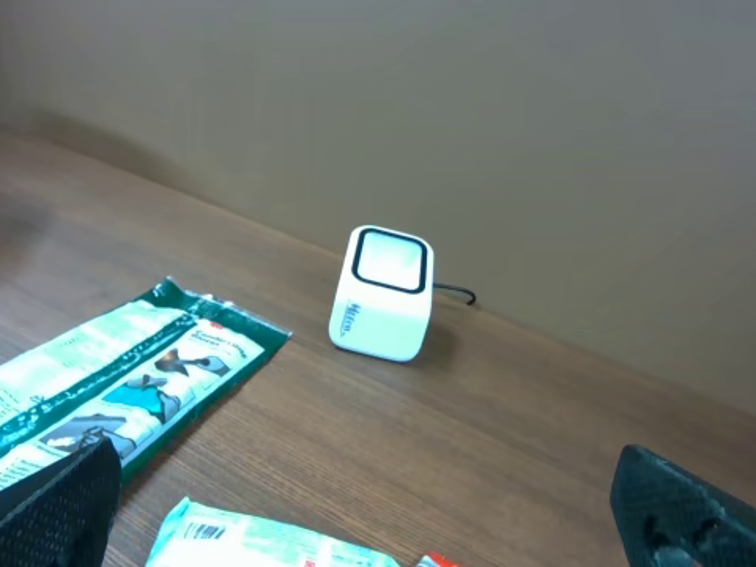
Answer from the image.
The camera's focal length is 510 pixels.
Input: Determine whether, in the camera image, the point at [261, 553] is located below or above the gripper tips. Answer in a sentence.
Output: In the camera image, the point at [261, 553] is below the gripper tips.
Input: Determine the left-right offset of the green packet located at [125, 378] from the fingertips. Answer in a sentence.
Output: For the fingers to line up with the green packet located at [125, 378], the hand should shift 16.8 centimeters left.
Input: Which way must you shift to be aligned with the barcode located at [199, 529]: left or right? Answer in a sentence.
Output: With respect to the fingers, the barcode located at [199, 529] is located on the left.
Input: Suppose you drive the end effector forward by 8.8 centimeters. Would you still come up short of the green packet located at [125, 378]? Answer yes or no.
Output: yes
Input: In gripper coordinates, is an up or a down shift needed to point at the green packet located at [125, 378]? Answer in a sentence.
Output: In the end effector's frame, the vertical direction toward the green packet located at [125, 378] is down.
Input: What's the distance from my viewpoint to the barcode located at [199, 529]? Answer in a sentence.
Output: As far as I can tell, the barcode located at [199, 529] is 25.8 centimeters from the camera.
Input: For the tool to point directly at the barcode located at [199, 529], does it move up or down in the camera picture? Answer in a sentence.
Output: For the jaws to point directly at the barcode located at [199, 529], the camera frame direction is down.
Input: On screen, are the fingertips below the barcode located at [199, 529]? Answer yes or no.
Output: No.
